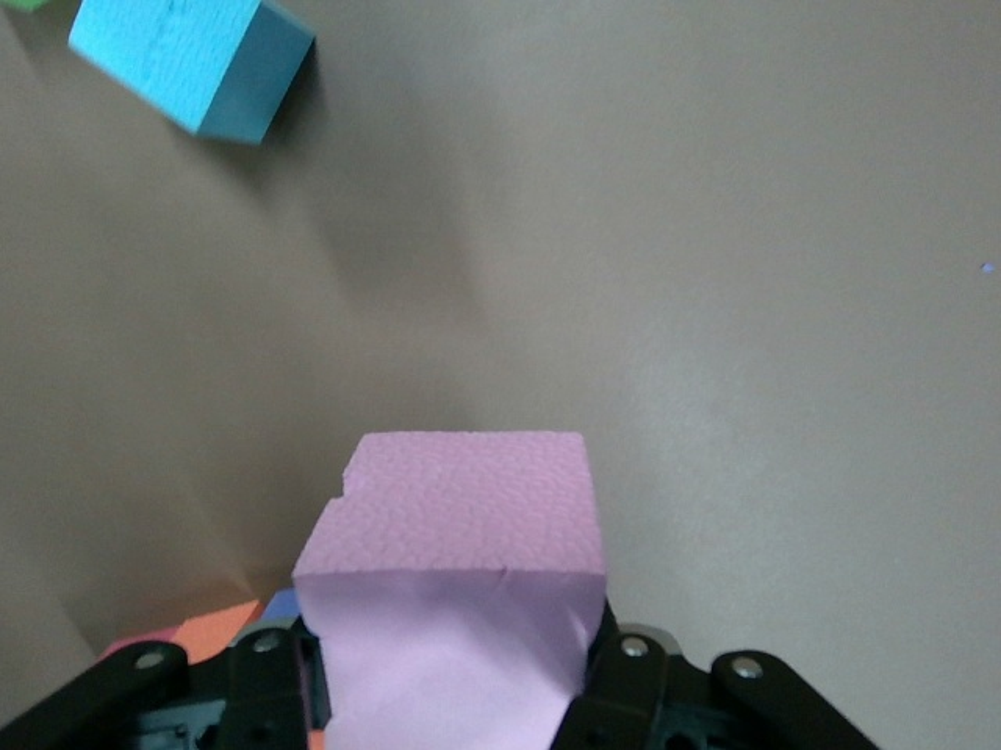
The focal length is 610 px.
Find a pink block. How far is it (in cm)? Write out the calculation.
Position in the image: (449, 578)
Edge pixels: (297, 591), (604, 591)
Size in pixels = 604 - 297 = 307 px
Physical size ≈ 5.8 cm
Depth = focal length * physical size / size in pixels = 610 * 5.8 / 307 = 11.5 cm
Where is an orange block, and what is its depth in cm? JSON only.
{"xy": [207, 633], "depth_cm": 38.0}
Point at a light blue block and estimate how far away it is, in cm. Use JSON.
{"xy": [213, 63], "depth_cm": 23.8}
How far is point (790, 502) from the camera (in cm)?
35.0
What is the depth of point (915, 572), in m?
0.360
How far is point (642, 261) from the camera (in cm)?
31.3
